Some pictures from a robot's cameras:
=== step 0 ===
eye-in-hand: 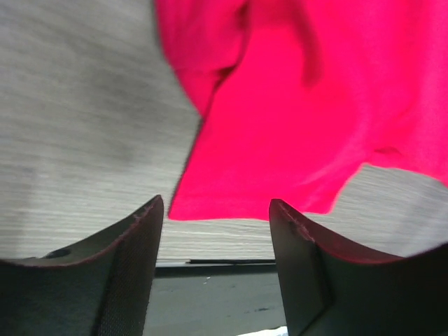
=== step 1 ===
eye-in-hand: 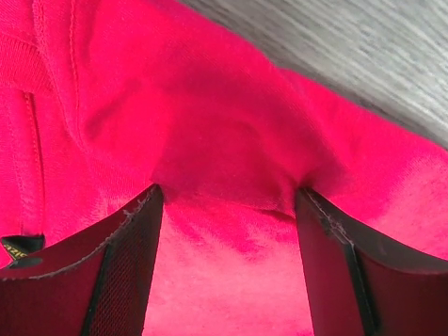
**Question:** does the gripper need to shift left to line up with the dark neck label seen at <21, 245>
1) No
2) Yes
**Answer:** 2) Yes

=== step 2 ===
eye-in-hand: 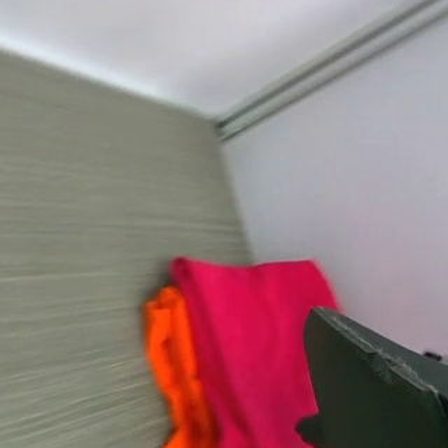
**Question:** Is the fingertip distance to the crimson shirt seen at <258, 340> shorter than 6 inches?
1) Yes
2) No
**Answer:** 2) No

